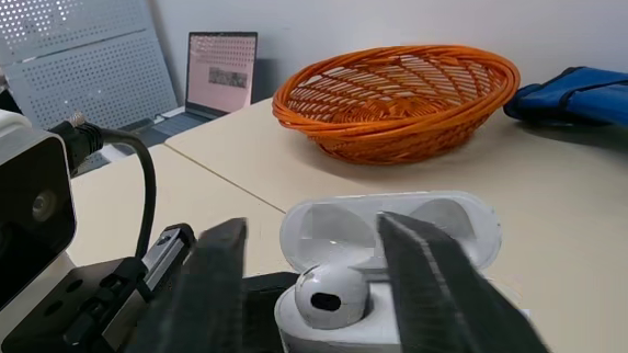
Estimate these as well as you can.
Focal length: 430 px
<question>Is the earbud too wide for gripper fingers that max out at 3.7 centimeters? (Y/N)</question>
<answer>N.</answer>
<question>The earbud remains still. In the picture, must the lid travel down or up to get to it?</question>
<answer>Down.</answer>
